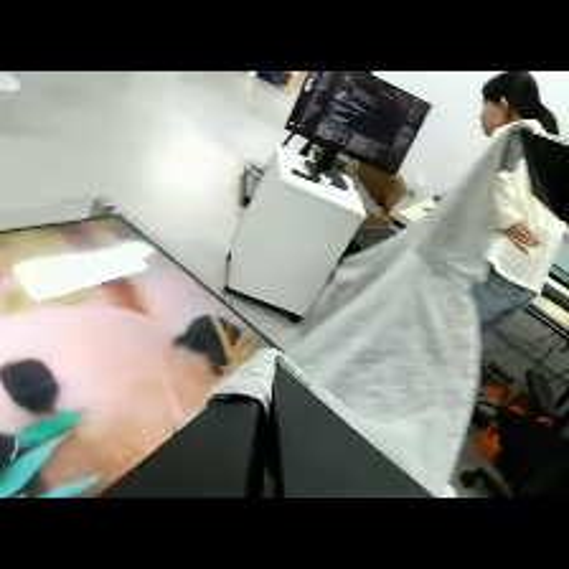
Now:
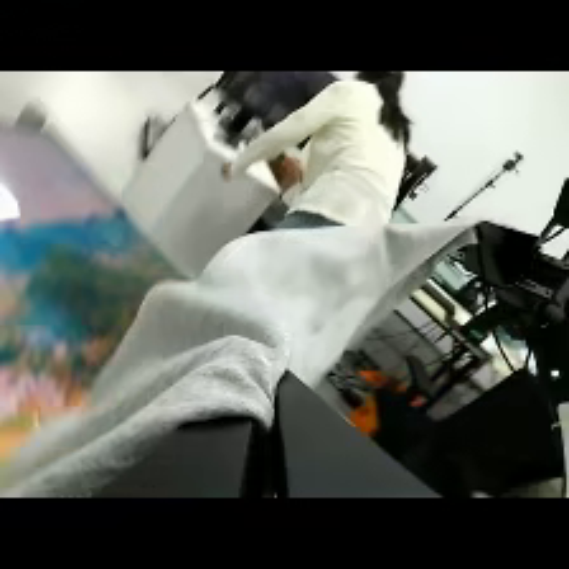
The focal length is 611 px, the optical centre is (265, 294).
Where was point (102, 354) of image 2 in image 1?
hidden
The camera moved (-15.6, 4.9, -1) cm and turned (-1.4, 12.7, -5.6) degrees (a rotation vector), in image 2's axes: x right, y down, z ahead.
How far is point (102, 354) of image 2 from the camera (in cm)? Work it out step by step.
In image 1: hidden, so can't triangulate
Depth ≈ 96.9 cm
